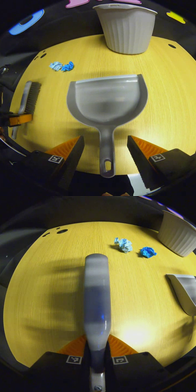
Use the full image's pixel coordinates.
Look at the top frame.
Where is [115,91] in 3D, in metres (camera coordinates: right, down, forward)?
(0.046, -0.019, 0.216)

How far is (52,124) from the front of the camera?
22.0 centimetres

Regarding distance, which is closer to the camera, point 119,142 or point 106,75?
point 119,142

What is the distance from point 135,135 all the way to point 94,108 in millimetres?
120

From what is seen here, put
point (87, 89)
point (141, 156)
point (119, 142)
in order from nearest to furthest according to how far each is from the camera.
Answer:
point (141, 156) < point (119, 142) < point (87, 89)

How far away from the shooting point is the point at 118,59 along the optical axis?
270 mm

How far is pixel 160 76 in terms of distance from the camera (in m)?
0.21

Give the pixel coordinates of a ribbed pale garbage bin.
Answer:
(127, 29)

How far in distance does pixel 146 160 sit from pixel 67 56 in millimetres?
455

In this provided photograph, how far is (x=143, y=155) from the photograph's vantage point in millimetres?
71

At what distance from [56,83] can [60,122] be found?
0.16 meters

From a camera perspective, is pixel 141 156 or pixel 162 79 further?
pixel 162 79

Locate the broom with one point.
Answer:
(28,98)

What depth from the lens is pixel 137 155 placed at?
81 mm

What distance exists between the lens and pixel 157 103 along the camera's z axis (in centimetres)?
18.0

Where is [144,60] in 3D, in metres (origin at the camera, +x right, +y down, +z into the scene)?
(0.157, -0.148, 0.244)

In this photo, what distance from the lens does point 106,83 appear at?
0.23 meters

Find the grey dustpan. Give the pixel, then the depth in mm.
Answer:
(107, 99), 213 mm

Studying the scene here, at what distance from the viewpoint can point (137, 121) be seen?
0.18 meters

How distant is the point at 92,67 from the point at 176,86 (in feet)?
0.92
